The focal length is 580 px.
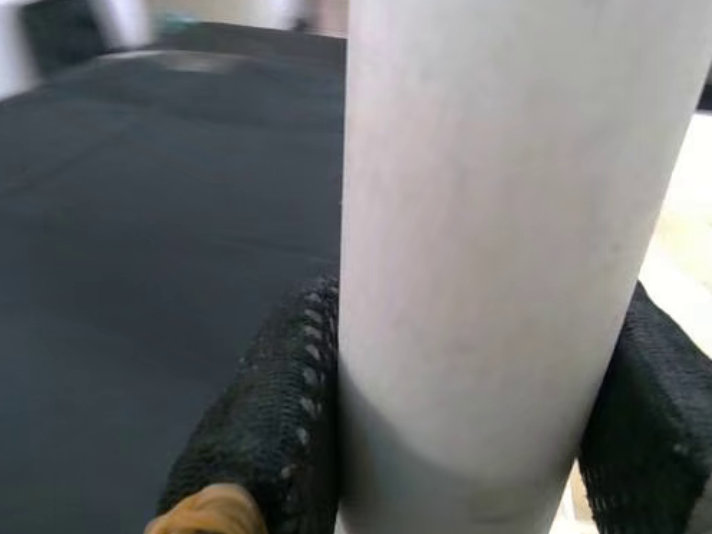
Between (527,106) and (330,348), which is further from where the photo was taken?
(330,348)

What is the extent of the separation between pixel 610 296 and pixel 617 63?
23 millimetres

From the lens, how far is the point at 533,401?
0.061 m

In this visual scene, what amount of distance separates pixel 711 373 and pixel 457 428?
29 mm

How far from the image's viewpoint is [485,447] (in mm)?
64

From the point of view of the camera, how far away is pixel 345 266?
0.212 feet

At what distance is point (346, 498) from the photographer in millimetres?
77

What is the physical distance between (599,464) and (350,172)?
48mm

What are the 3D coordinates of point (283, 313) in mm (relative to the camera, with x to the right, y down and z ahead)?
(-9, 6, 77)

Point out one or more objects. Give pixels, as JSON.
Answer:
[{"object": "yellow rubber band", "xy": [203, 517]}]

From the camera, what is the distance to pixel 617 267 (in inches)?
2.24

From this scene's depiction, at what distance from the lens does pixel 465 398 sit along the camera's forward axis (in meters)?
0.061

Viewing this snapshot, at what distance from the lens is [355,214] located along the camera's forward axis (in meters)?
0.062

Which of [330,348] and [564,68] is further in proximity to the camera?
[330,348]

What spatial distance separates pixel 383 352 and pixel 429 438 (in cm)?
1.2

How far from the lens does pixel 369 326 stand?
6.3 centimetres

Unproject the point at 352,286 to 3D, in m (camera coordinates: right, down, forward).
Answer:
(0.000, 0.002, 0.064)
